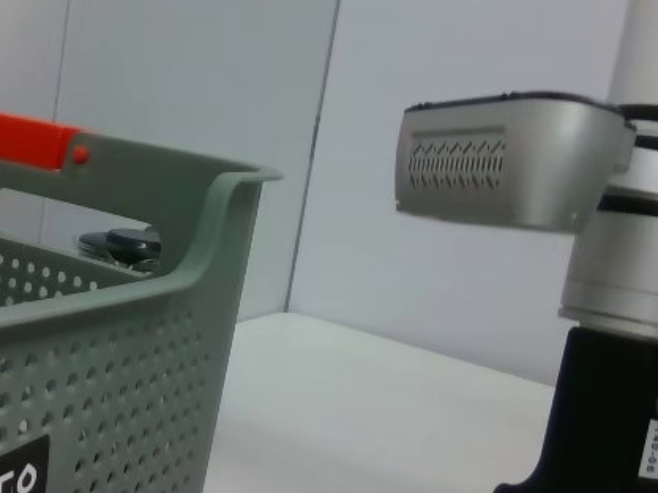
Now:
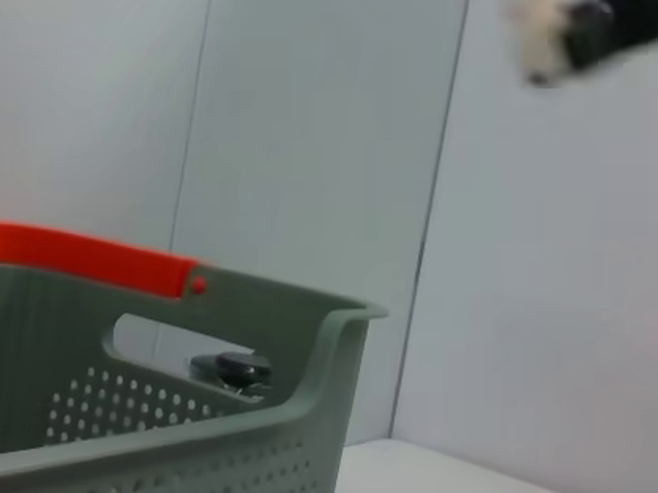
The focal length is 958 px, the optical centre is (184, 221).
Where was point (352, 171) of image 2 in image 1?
[246, 39]
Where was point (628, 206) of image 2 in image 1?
[519, 72]
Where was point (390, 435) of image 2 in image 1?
[286, 308]
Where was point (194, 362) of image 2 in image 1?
[83, 240]
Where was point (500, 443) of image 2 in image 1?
[391, 311]
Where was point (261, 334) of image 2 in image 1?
[148, 204]
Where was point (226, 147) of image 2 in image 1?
[111, 11]
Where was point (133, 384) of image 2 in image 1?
[14, 263]
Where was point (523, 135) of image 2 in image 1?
[417, 0]
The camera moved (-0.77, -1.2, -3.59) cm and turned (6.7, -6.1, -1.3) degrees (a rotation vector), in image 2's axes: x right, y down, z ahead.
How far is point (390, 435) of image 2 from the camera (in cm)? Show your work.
In image 1: (286, 308)
Lens distortion: small
Corrected for the turn = (286, 308) rotated by (-6.7, 6.1, 1.3) degrees = (390, 429)
Shift in y = 429 - 435 = -6 px, too small to triangulate
Depth by eye ≈ 101.0 cm
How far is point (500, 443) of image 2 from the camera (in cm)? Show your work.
In image 1: (391, 311)
Lens distortion: small
Corrected for the turn = (391, 311) rotated by (-6.7, 6.1, 1.3) degrees = (502, 436)
Shift in y = 436 - 443 = -7 px, too small to triangulate
Depth by eye ≈ 94.6 cm
